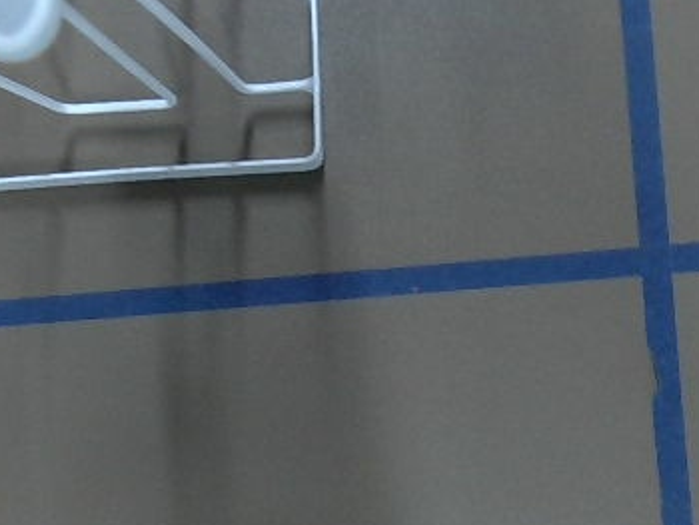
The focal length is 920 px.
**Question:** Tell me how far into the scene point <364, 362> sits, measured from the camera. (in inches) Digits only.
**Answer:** 12.7

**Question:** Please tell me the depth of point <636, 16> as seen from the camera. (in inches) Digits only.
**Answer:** 12.8

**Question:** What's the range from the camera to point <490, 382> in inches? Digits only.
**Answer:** 12.6

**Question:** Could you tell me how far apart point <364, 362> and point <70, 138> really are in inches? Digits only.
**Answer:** 5.3

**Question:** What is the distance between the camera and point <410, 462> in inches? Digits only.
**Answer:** 12.6

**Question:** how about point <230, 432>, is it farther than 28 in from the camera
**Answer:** No.

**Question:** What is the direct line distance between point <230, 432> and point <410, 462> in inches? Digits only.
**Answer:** 2.5

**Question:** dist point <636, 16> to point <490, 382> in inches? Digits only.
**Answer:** 5.3

